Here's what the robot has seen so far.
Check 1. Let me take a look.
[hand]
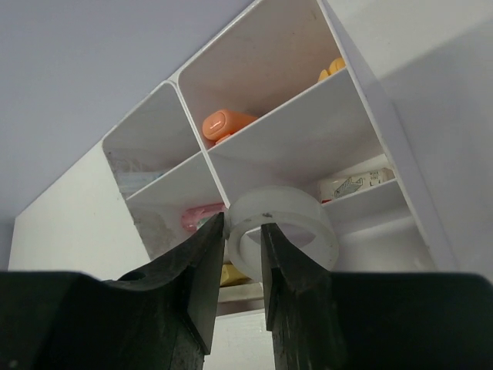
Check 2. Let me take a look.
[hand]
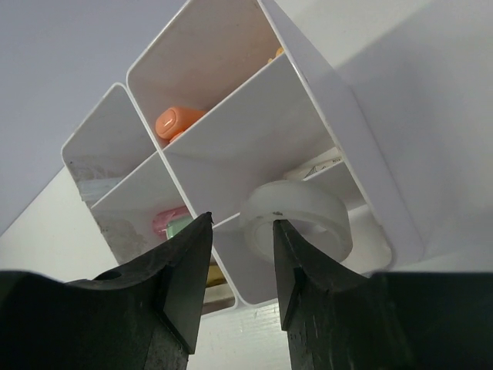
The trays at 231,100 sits 15 centimetres from the camera.
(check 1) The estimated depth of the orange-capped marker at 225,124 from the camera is 17 centimetres.
